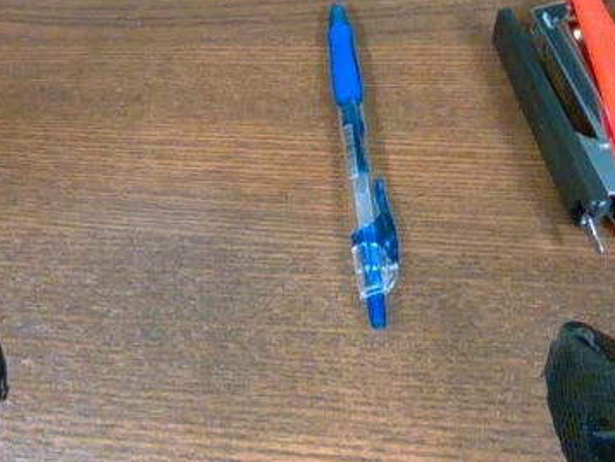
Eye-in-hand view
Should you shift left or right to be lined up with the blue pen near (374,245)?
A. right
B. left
A.
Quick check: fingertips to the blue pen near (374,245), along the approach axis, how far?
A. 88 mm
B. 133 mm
A.
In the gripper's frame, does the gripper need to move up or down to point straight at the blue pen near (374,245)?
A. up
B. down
B.
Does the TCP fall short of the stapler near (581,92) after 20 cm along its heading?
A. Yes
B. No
B.
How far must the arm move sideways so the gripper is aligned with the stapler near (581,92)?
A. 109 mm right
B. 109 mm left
A.
